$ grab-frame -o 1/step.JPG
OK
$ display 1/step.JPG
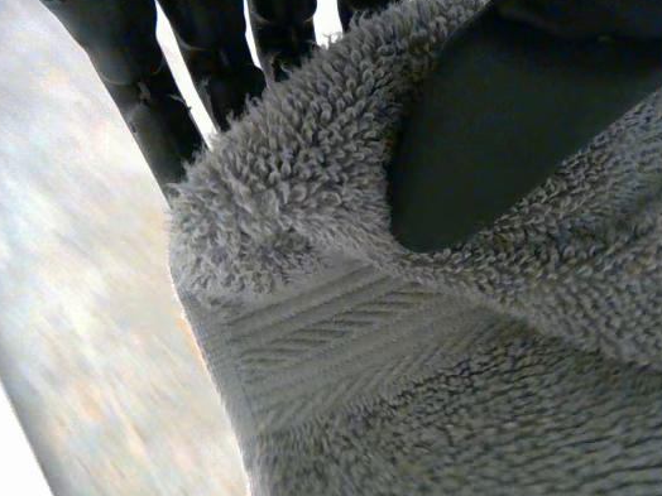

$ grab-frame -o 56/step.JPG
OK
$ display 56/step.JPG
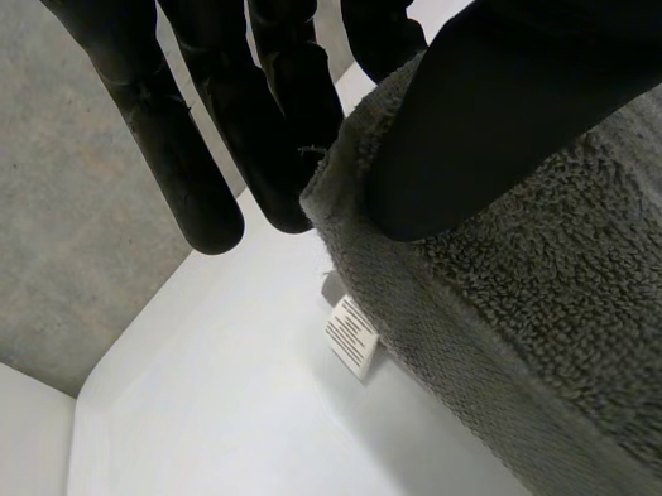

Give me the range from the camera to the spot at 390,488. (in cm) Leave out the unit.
23.4
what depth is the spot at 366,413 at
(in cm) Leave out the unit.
27.3
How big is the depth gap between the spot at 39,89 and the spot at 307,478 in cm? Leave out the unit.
29.4
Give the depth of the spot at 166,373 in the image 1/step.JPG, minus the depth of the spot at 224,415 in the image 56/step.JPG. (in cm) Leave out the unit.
25.3
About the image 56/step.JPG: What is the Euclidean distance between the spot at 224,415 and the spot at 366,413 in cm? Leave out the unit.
14.0
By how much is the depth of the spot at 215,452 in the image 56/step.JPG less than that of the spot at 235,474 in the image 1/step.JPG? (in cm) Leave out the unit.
22.8
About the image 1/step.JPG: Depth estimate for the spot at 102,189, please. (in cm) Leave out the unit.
71.2
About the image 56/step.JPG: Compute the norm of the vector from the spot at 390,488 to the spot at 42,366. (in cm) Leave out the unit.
56.3
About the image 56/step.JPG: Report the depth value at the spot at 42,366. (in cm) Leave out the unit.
63.8
